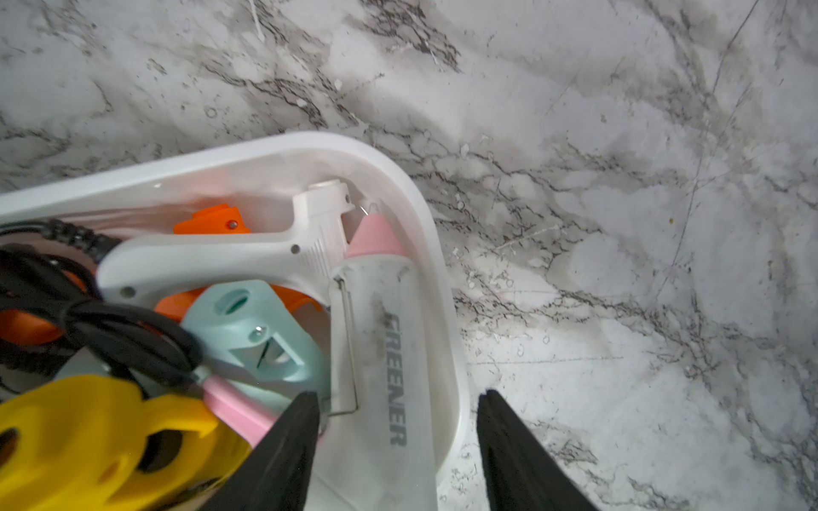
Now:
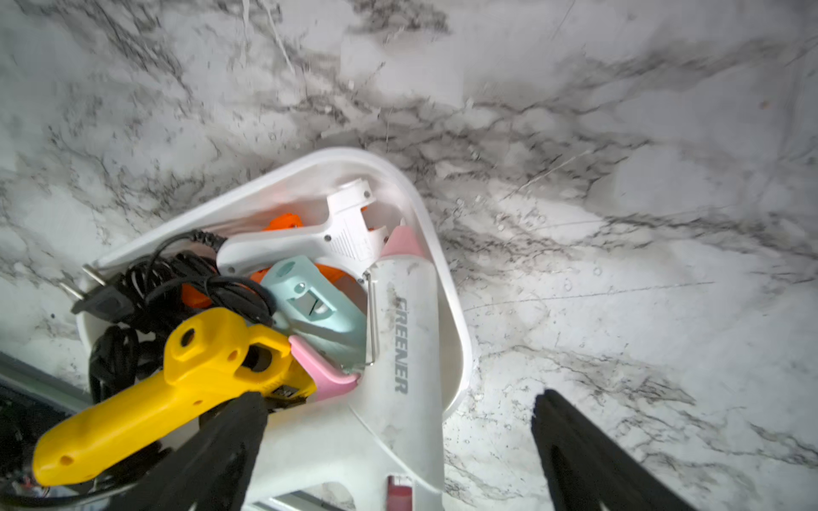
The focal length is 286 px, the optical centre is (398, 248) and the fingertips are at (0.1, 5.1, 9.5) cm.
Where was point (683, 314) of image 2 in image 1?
[600, 384]
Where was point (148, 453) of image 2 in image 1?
out of view
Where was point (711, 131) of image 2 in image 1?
[639, 232]
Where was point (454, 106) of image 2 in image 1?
[449, 147]
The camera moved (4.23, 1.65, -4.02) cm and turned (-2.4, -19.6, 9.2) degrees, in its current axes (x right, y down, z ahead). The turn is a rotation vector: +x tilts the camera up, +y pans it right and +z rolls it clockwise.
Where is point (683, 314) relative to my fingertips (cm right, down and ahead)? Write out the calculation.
Same point in image 1: (600, 384)
Lens distortion: small
Corrected for the turn = (600, 384) rotated by (2.4, 19.6, -9.2) degrees = (827, 367)
Parallax in x = 827 - 683 = 144 px
Pixels from centre = 827 - 398 = 429 px
Depth = (focal length * move right - pixels from centre * move ahead) / parallax = (286 * 4.23 - 429 * (-4.02)) / 144 = (1209.78 - (-1724.58)) / 144 = 2934.36 / 144 = 20.4 cm
Right of the camera ≈ 20.3 cm
Down from the camera ≈ 4.4 cm
From the fingertips = (right, down, depth) - fingertips = (20.3, 4.4, 20.4) - (0.1, 5.1, 9.5) = (20.2, -0.7, 10.9) cm
Between the fingers? no
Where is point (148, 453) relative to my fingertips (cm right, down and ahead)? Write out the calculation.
Same point in image 1: out of view, so can't triangulate
Depth ≈ 16.4 cm
Right of the camera ≈ -14.3 cm
Down from the camera ≈ 11.0 cm
From the fingertips = (right, down, depth) - fingertips = (-14.3, 11.0, 16.4) - (0.1, 5.1, 9.5) = (-14.4, 5.9, 6.9) cm
Between the fingers? no
